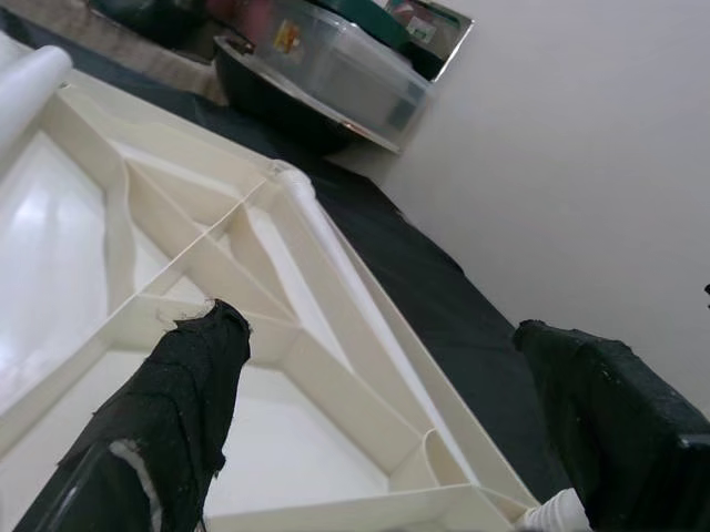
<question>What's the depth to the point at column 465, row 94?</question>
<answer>Roughly 84.5 cm from the viewpoint.</answer>
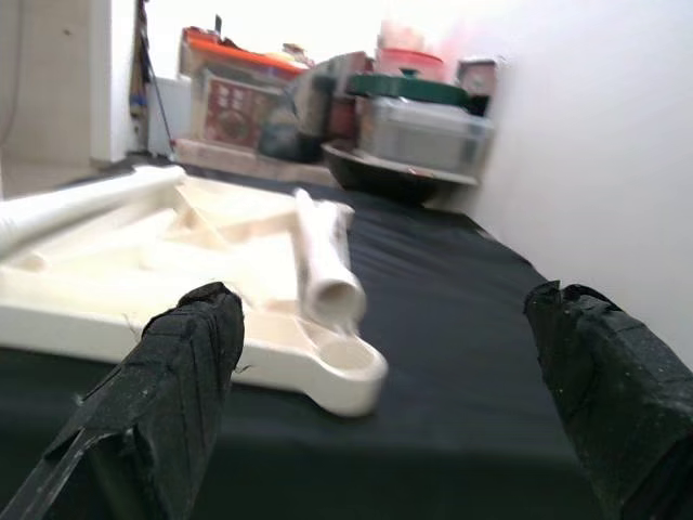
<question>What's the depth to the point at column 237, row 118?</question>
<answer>Roughly 137.4 cm from the viewpoint.</answer>
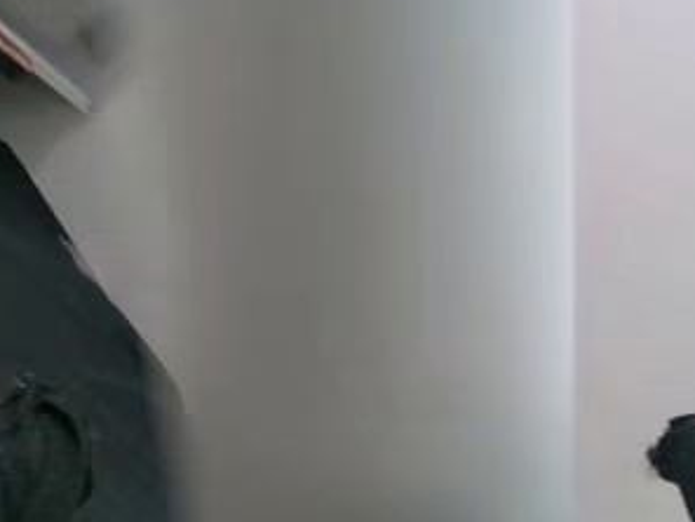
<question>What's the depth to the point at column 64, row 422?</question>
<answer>Roughly 9.2 cm from the viewpoint.</answer>
